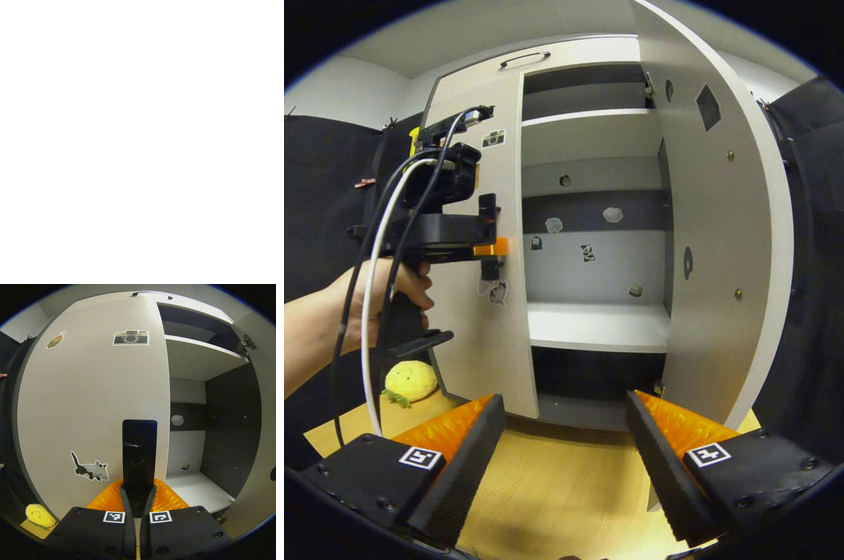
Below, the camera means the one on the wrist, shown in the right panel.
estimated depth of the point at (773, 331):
3.5 in
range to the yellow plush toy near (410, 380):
21.1 in
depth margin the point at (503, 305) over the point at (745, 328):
10.0 in
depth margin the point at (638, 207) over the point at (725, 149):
16.8 in
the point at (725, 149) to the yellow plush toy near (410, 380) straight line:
30.9 in
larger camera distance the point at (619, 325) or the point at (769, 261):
the point at (619, 325)
